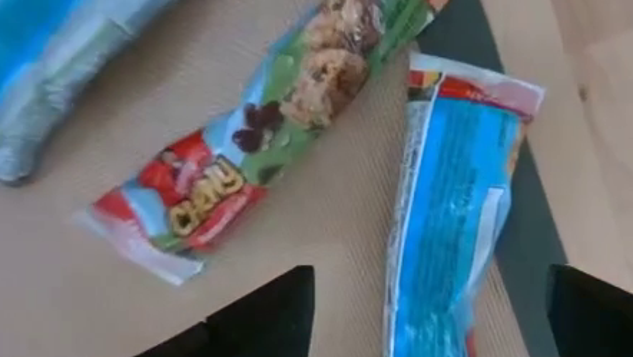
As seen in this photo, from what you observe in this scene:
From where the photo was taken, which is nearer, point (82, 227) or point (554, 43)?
point (554, 43)

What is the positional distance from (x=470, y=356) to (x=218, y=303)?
3.68 inches

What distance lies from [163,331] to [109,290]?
25mm

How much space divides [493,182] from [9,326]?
18.6cm

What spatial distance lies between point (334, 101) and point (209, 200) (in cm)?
4.9

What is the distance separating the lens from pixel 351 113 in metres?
0.165

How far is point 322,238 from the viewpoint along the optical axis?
17.0 cm

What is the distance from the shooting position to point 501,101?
0.141 meters

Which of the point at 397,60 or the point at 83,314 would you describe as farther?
the point at 83,314

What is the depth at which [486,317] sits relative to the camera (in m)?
0.168

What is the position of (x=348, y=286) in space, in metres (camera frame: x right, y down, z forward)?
(0.012, 0.040, 0.171)

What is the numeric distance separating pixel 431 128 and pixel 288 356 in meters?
0.085

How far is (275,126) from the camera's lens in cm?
14.3

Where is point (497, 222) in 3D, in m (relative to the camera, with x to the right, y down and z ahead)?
(0.058, 0.014, 0.142)

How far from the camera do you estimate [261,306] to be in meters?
0.083

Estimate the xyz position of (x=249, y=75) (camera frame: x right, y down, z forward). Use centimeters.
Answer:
(-2.2, -3.6, 16.8)

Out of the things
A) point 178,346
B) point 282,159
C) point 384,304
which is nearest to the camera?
point 178,346

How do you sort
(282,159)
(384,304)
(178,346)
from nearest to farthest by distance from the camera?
1. (178,346)
2. (282,159)
3. (384,304)

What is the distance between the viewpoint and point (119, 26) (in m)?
0.146

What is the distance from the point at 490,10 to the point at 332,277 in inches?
4.33

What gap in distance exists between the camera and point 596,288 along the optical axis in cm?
8.3

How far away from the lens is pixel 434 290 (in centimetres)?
14.4

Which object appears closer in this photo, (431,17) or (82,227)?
(431,17)
